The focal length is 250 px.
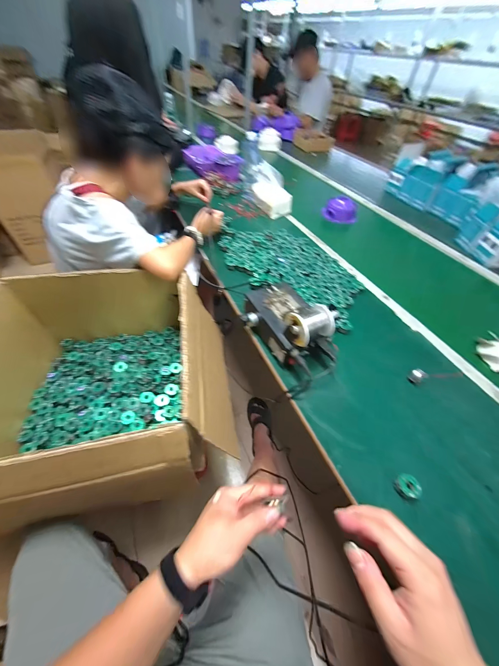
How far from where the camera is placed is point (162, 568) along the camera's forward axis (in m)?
0.28

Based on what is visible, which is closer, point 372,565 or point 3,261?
point 372,565

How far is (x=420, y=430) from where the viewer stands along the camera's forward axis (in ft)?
1.57

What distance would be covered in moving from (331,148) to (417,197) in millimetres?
873

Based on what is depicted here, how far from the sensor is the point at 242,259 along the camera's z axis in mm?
769

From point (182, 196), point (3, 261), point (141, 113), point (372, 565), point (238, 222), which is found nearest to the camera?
point (372, 565)

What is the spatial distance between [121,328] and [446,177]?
4.739 feet

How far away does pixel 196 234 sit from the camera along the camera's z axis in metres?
0.75

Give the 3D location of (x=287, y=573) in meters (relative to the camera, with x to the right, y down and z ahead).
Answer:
(0.081, 0.512, 0.524)

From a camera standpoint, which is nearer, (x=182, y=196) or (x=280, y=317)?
(x=280, y=317)

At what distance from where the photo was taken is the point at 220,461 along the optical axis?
1.13 metres

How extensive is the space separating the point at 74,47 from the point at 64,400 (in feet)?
4.95

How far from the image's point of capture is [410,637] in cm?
20.4

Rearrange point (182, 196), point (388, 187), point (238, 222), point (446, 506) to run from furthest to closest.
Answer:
1. point (388, 187)
2. point (182, 196)
3. point (238, 222)
4. point (446, 506)

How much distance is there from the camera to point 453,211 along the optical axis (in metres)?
1.04

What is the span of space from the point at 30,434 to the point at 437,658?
80.5cm

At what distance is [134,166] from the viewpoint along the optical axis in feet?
2.29

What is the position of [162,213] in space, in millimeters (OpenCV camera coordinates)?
(-510, -699, 1433)

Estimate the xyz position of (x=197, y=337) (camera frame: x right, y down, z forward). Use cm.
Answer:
(-13.4, 1.1, 63.1)

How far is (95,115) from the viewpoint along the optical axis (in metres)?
0.63

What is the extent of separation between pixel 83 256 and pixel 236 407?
3.062 feet

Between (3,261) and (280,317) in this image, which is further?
(3,261)

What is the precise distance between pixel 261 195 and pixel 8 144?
171.4 cm
